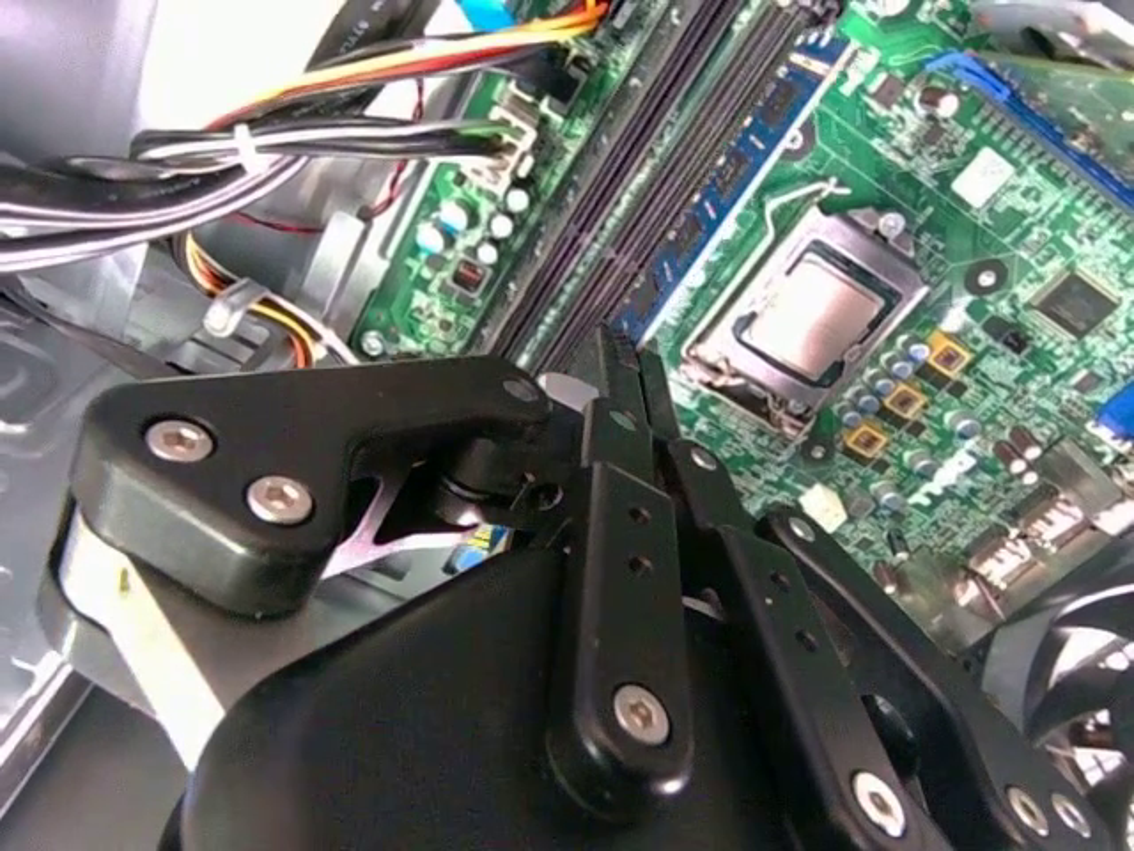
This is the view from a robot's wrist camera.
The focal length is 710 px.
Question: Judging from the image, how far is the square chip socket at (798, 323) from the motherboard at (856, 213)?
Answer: 0.035 m.

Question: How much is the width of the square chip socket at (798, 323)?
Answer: 0.066 m.

